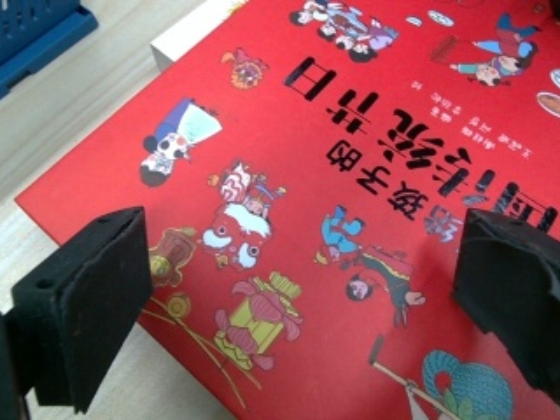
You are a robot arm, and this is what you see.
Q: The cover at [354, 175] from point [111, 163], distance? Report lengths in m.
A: approx. 0.072 meters
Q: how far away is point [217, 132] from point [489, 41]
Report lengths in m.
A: approx. 0.100 meters
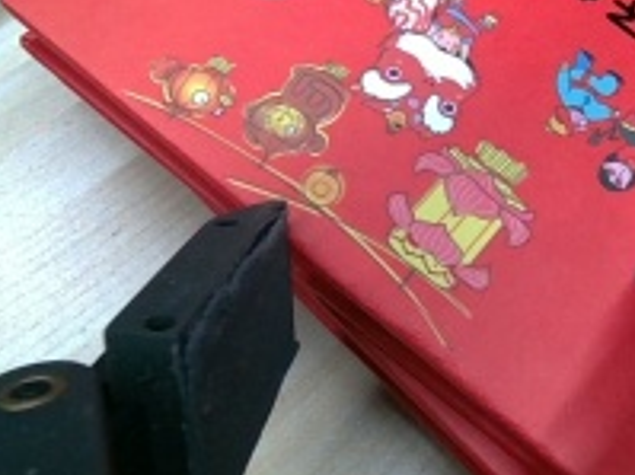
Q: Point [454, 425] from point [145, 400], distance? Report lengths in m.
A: approx. 0.041 meters
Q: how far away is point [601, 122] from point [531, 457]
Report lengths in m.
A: approx. 0.049 meters
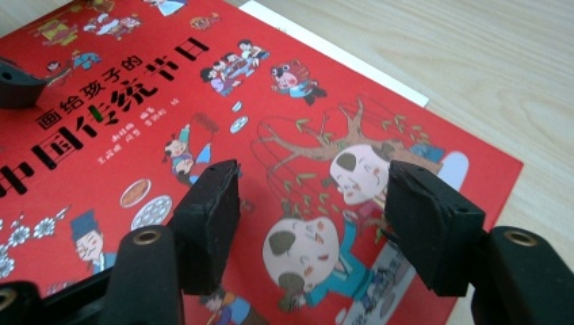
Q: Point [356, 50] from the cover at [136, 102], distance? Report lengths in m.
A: approx. 0.135 meters
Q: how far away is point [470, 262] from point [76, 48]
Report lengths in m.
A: approx. 0.192 meters
